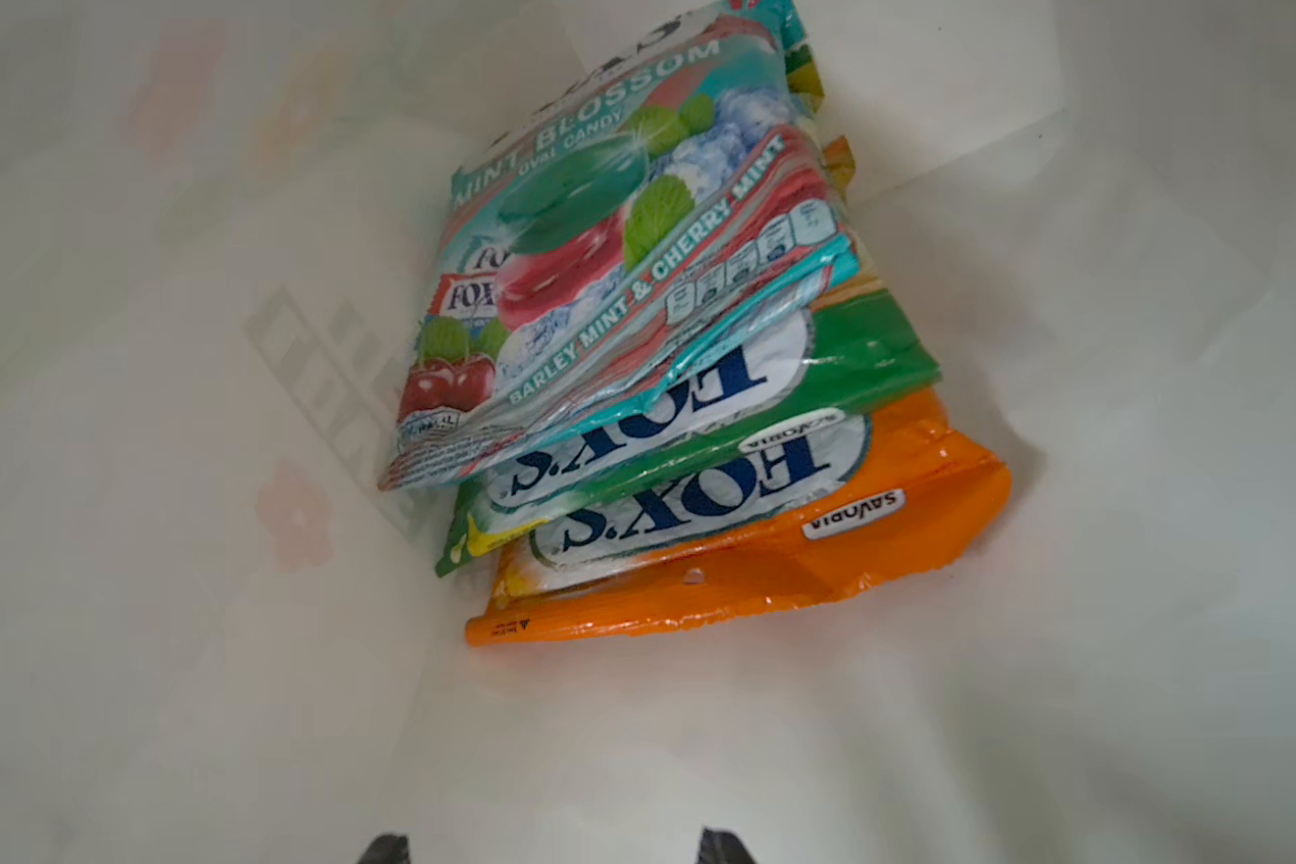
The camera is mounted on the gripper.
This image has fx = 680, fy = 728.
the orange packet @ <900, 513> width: 4 cm
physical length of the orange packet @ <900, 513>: 14 cm
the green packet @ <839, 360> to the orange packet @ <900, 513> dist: 4 cm
